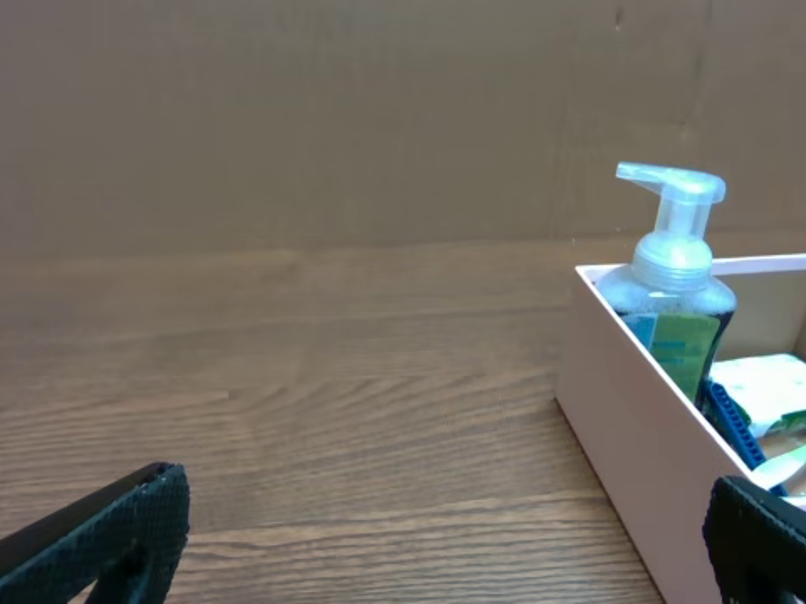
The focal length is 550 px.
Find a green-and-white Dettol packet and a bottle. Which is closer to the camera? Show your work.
Green-and-white Dettol packet: pixel (788, 400), depth ≈ 34.9 cm
Bottle: pixel (672, 302), depth ≈ 30.5 cm
Compare the depths: 30.5 < 34.9
Closer to the camera: bottle
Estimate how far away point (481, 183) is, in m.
0.603
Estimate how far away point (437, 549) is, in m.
0.281
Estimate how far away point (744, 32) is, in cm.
56.3
